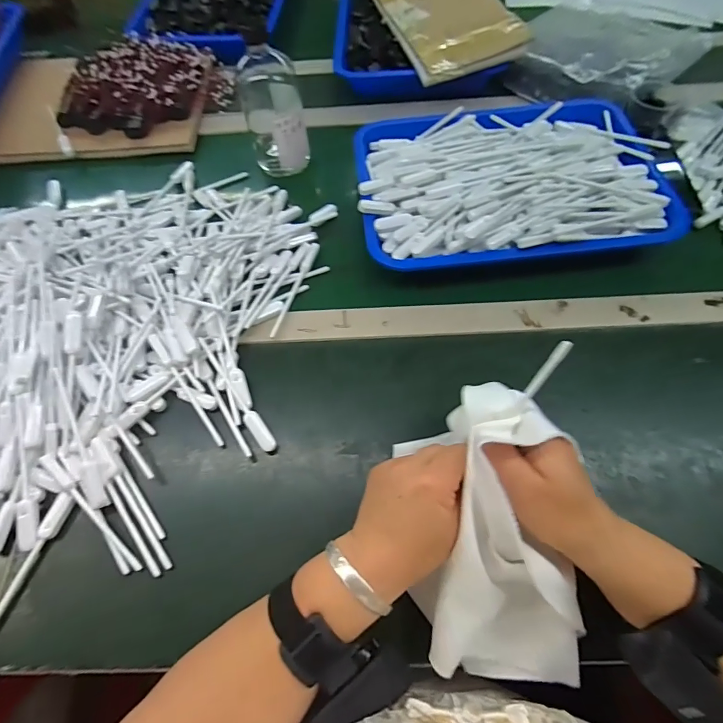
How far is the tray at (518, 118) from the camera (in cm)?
51.9
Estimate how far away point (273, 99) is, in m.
0.504
